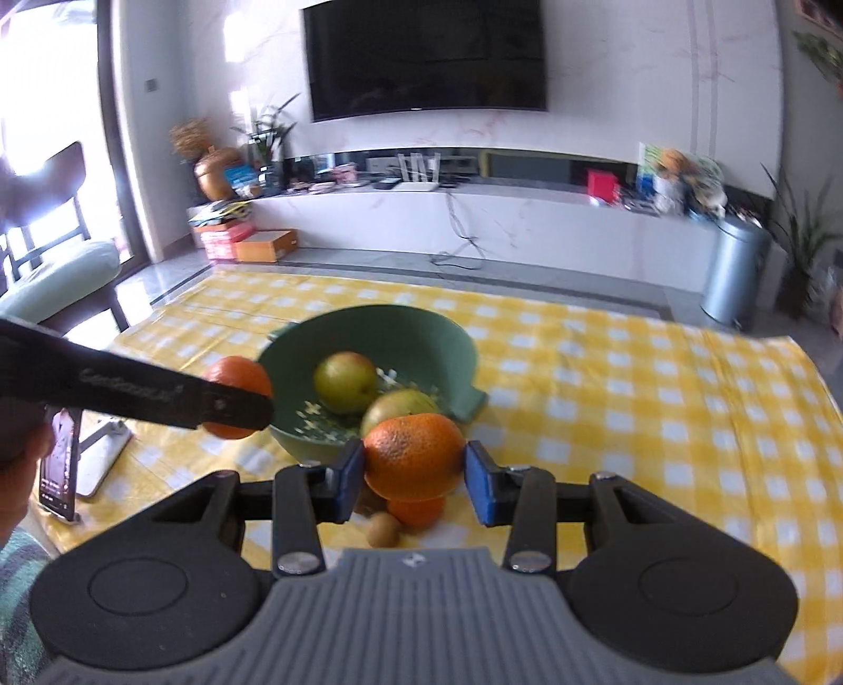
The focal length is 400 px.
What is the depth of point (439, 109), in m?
1.572
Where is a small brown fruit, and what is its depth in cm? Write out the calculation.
Position in the image: (383, 529)
Opposite edges: (366, 530), (400, 530)
Size in pixels = 400 - 366 = 34 px
Real size: about 2.4 cm
Depth = focal length * real size / size in pixels = 400 * 2.4 / 34 = 28.2 cm
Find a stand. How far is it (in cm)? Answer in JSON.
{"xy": [104, 458], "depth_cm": 33.1}
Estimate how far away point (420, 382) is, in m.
0.412
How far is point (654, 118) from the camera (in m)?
1.278
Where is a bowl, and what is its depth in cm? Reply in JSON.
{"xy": [415, 332], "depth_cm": 40.0}
